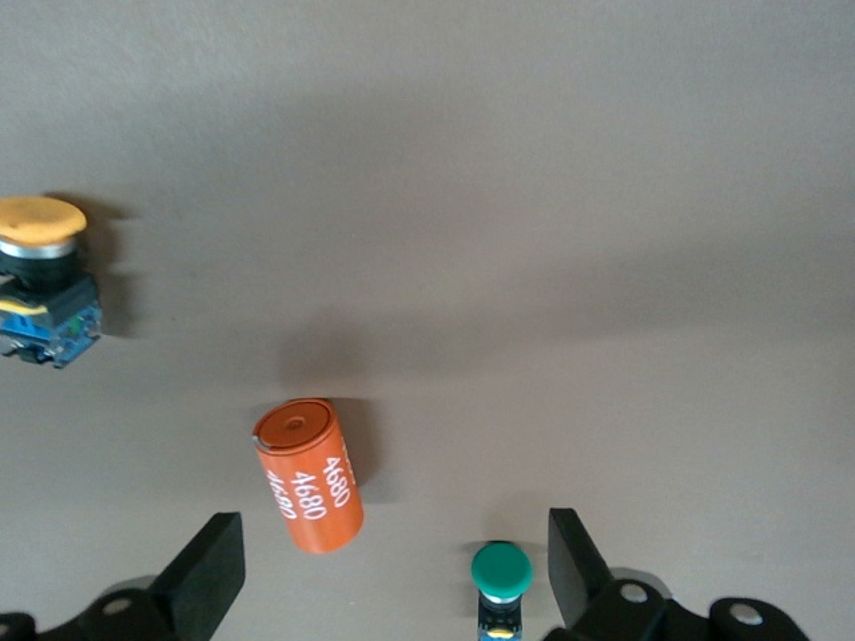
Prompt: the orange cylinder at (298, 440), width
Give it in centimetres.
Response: 4.3 centimetres

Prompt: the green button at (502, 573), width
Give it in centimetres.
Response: 3.8 centimetres

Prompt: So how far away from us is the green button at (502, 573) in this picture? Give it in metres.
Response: 0.323 metres

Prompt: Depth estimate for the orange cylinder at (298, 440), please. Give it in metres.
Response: 0.270 metres

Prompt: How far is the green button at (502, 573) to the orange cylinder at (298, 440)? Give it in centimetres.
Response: 15.8 centimetres

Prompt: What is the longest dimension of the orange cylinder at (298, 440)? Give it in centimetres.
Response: 8.9 centimetres

